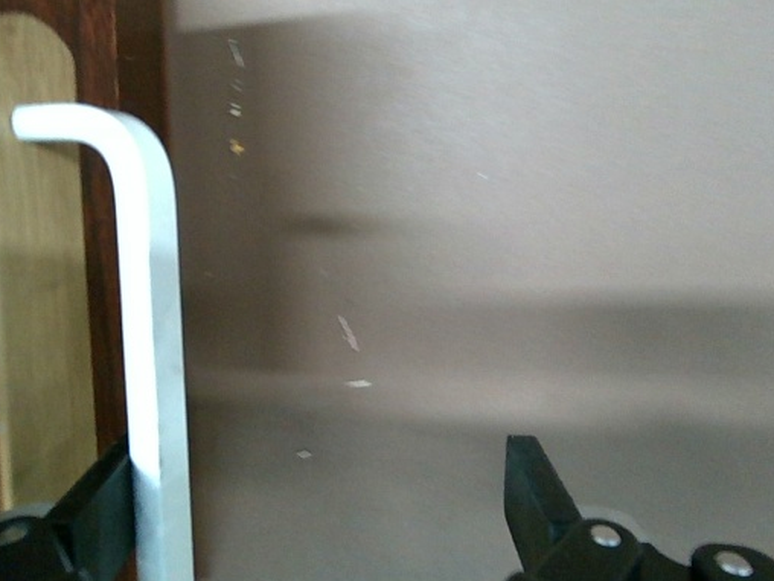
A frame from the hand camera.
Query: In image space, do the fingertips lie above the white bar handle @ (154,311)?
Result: No.
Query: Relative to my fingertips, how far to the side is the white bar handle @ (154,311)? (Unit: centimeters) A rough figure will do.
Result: 4 cm left.
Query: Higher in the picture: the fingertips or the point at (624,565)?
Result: The fingertips.
